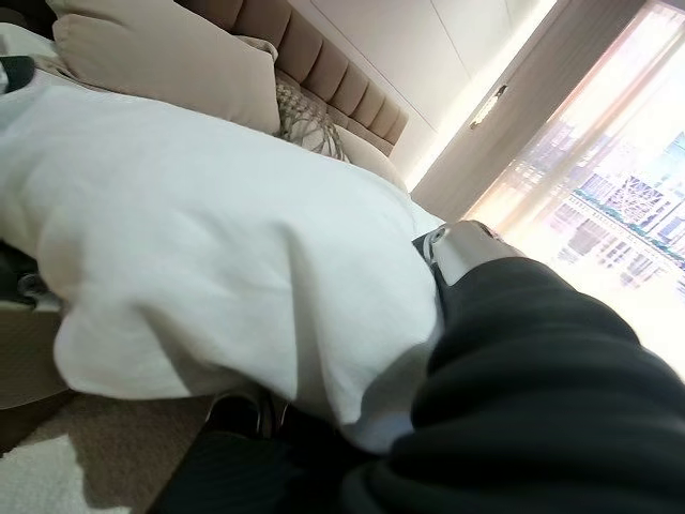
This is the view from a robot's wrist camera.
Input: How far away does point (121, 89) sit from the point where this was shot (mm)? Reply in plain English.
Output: The z-distance from the camera to point (121, 89) is 708 millimeters.
